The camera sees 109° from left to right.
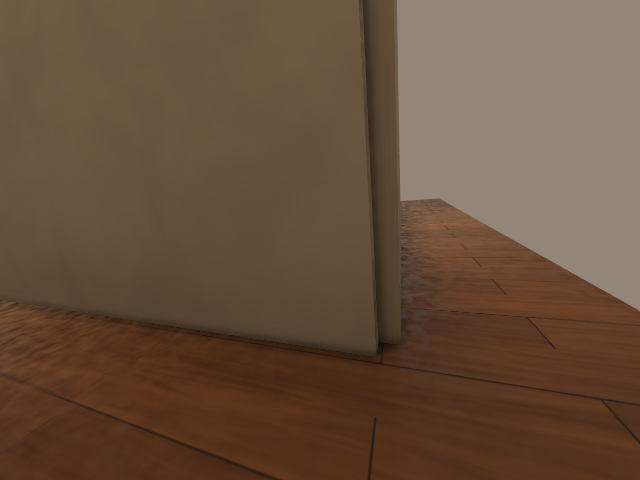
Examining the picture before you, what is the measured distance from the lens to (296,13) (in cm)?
45.7

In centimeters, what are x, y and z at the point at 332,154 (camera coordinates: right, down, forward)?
(2.7, -18.8, 50.4)

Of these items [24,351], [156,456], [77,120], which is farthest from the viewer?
[24,351]

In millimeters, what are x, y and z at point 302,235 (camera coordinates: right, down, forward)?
(-44, -11, 577)

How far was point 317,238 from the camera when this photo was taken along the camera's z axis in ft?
1.857

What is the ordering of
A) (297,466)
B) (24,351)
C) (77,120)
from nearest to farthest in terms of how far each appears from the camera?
1. (297,466)
2. (77,120)
3. (24,351)

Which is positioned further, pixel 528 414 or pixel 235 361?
pixel 235 361

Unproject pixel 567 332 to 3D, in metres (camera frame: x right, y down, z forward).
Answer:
(0.664, 0.248, 0.615)

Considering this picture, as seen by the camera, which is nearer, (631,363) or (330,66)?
(330,66)

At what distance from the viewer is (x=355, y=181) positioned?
50.2 cm

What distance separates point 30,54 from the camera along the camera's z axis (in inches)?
28.54

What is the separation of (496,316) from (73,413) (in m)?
1.137

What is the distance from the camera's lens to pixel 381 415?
0.449 meters

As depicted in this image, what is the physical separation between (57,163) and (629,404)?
166.4 cm

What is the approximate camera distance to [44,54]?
0.706 m

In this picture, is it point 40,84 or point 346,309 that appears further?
point 40,84

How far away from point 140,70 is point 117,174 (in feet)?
1.056

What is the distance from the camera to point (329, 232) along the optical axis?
552 millimetres

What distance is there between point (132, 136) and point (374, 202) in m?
0.727

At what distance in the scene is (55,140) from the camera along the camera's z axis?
0.791 metres

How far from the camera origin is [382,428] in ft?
1.396

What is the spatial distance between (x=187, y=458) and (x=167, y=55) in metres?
0.877

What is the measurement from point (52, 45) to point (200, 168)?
0.615 meters
